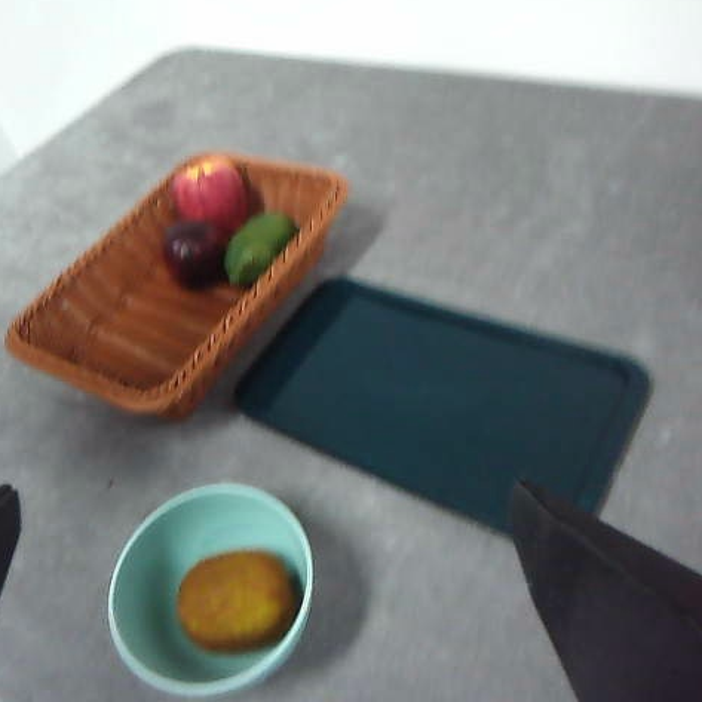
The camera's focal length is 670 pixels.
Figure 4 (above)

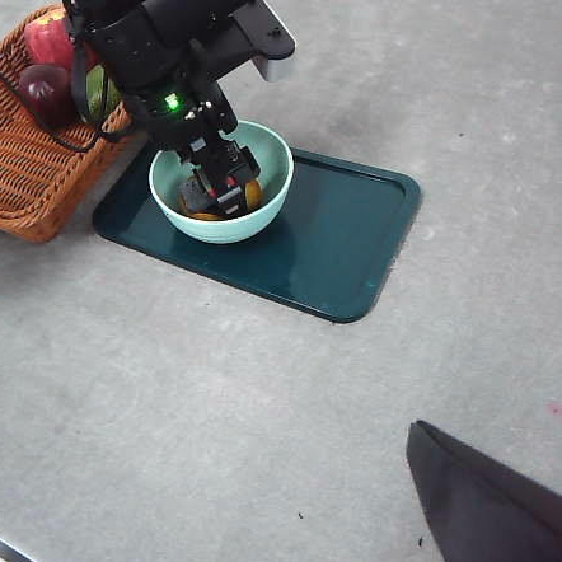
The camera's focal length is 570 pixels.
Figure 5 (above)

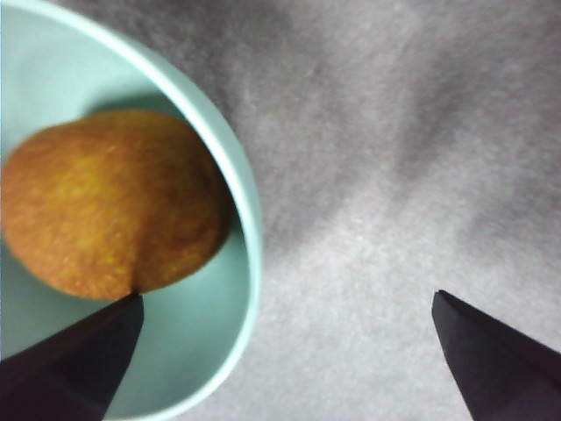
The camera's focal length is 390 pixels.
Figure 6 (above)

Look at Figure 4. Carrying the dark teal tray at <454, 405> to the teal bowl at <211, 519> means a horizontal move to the left in the frame.
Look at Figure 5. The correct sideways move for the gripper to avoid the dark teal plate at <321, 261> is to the left.
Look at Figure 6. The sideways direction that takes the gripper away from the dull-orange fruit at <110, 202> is right.
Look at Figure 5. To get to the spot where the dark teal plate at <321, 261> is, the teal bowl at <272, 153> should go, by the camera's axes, 1.5 inches to the right, 3.7 inches down and 0.4 inches back.
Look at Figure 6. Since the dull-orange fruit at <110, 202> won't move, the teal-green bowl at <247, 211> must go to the left in the image to meet it.
